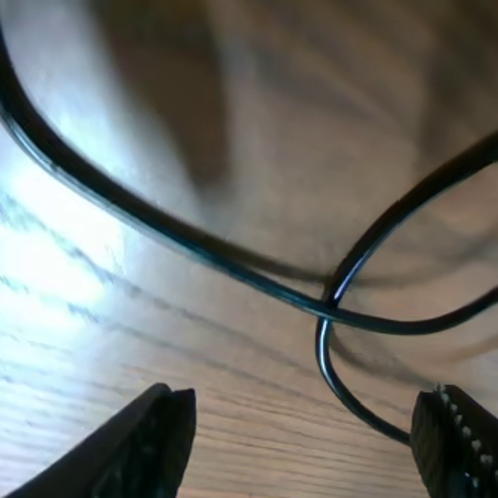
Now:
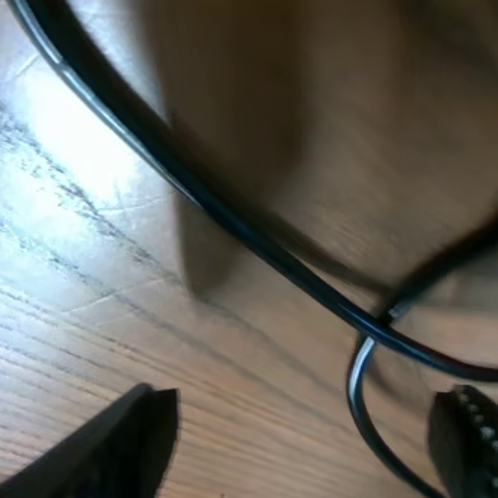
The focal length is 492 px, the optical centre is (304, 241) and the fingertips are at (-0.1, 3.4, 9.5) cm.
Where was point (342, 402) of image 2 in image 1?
[323, 383]
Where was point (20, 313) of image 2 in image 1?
[51, 358]
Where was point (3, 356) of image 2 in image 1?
[44, 399]
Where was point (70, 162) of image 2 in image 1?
[68, 232]
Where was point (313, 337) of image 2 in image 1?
[283, 330]
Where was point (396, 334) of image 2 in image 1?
[345, 312]
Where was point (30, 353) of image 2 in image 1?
[65, 392]
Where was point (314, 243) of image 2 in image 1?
[263, 255]
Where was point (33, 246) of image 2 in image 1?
[53, 302]
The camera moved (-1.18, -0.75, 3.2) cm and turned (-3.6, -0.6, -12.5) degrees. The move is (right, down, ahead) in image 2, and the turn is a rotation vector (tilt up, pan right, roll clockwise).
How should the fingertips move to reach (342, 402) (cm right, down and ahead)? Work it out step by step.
Same point in image 1: (323, 383)
Lens distortion: small
With the camera's turn undone = (323, 383) rotated by (3.6, 0.6, 12.5) degrees = (300, 352)
Parallax in y = 352 − 402 = -50 px
Pixels from centre = 352 − 241 = 111 px
Depth = (focal length × move down − pixels from centre × move ahead) / parallax = (492 × (-0.75) − 111 × 3.2) / (-50) = (-369 − 355.2) / (-50) = -724.2 / (-50) = 14.5 cm
Right of the camera = (x − centre x) × depth / focal length = (342 − 304) × 14.5 / 492 = 1.1 cm
Down from the camera = (y − centre y) × depth / focal length = (402 − 241) × 14.5 / 492 = 4.7 cm
From the fingertips = (right, down, depth) − fingertips = (1.1, 4.7, 14.5) − (-0.1, 3.4, 9.5) = (1.2, 1.3, 5.0) cm
Between the fingers? no
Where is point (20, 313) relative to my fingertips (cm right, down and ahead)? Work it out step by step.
Same point in image 1: (51, 358)
Lens distortion: small
With the camera's turn undone = (51, 358) rotated by (3.6, 0.6, 12.5) degrees = (44, 270)
Parallax in y = 270 − 313 = -43 px
Pixels from centre = 270 − 241 = 29 px
Depth = (focal length × move down − pixels from centre × move ahead) / parallax = (492 × (-0.75) − 29 × 3.2) / (-43) = (-369 − 92.8) / (-43) = -461.8 / (-43) = 10.7 cm
Right of the camera = (x − centre x) × depth / focal length = (20 − 304) × 10.7 / 492 = -6.2 cm
Down from the camera = (y − centre y) × depth / focal length = (313 − 241) × 10.7 / 492 = 1.6 cm
From the fingertips = (right, down, depth) − fingertips = (-6.2, 1.6, 10.7) − (-0.1, 3.4, 9.5) = (-6.1, -1.8, 1.2) cm
Between the fingers? no
